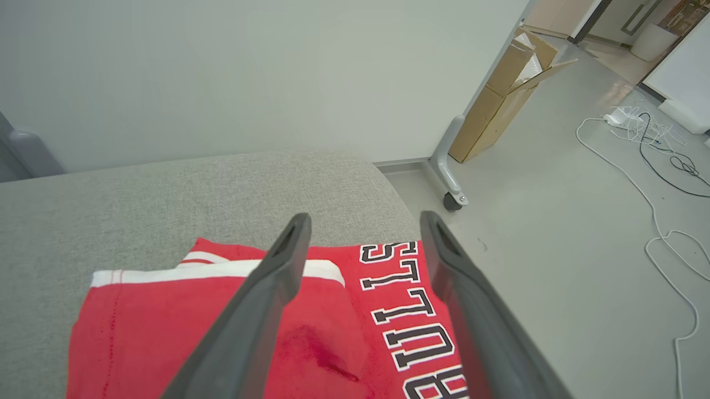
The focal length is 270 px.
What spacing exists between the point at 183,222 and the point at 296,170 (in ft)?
0.439

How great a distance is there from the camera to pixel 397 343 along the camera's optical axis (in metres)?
0.220

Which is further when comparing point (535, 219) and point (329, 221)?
point (535, 219)

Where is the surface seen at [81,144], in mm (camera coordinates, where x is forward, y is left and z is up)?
(443, 463, 93)

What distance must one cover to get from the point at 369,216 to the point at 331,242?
0.061 metres

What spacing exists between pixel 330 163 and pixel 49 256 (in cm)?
27.8

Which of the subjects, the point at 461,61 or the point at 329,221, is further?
the point at 461,61

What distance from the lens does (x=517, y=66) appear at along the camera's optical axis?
74.8cm

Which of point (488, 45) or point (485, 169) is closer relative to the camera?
point (488, 45)

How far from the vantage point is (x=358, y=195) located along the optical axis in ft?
1.095

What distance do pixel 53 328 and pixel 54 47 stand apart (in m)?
0.397

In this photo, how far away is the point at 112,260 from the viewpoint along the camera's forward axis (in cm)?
21.0

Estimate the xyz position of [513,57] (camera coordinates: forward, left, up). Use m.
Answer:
(0.740, -0.439, 0.390)

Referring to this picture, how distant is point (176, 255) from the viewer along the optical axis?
0.225 m

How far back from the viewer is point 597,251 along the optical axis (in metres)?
0.869

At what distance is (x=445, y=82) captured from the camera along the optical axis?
0.671 metres

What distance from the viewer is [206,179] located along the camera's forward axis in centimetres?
28.8

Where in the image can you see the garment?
(183, 326)

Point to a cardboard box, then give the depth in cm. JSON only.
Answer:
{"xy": [510, 95], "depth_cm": 83.0}
